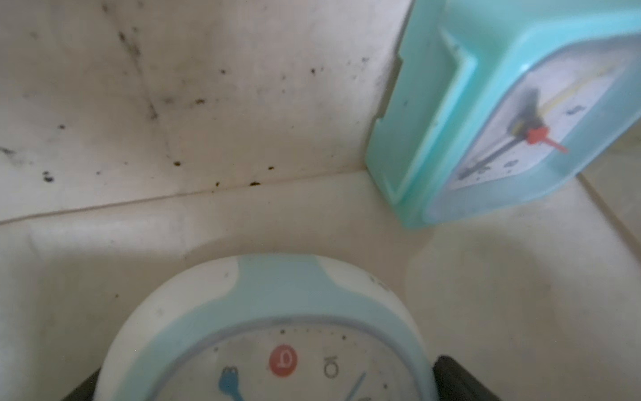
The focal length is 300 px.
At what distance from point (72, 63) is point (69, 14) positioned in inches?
0.43

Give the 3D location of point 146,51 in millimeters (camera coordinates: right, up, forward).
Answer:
(-42, 34, 69)

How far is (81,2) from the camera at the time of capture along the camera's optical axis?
58mm

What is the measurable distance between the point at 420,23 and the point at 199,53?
2.33 inches

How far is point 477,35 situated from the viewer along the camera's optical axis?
0.074 meters

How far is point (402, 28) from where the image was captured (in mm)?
91

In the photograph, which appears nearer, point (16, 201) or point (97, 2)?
point (97, 2)

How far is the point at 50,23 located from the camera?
58mm

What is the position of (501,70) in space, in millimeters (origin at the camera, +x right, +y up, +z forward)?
(39, 26, 72)

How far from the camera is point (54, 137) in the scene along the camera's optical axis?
3.02 inches

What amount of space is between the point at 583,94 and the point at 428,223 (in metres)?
0.057

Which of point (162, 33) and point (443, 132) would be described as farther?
point (443, 132)

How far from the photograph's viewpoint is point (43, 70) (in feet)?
0.211

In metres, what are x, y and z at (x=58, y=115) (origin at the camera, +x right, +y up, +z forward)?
(-0.070, 0.021, 0.073)

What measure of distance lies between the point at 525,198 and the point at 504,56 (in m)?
0.089

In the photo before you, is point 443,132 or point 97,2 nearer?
point 97,2

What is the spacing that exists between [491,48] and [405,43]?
0.088 ft

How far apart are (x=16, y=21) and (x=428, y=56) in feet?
0.317

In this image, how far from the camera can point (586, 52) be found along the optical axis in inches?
3.48

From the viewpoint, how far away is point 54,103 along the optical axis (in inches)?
2.77

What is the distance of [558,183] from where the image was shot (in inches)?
5.64
